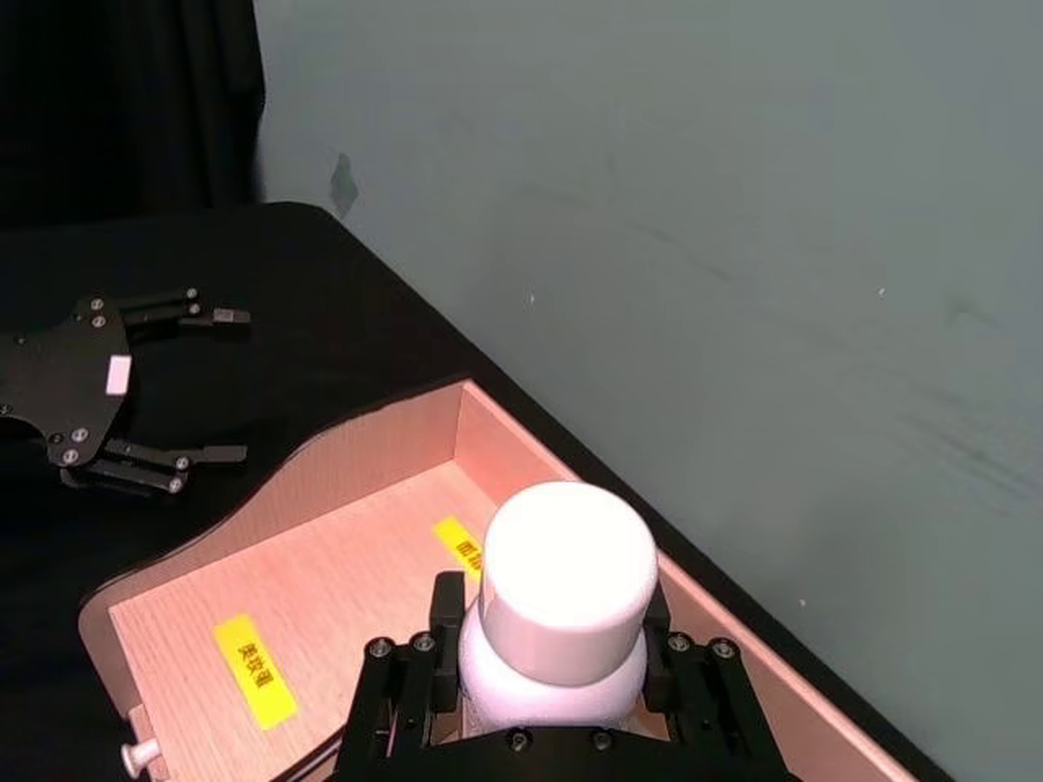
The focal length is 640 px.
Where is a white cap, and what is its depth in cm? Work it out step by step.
Location: (571, 571)
Endpoints: (531, 678), (594, 488)
Span in the image = sqrt((594 - 531)^2 + (678 - 488)^2) = 200 px
Actual span ≈ 3.9 cm
Distance from the camera = focal length * actual span / span in the image = 640 * 3.9 / 200 = 12.5 cm
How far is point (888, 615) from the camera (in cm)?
35.5
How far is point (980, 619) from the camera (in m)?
0.317
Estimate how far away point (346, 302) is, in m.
0.629
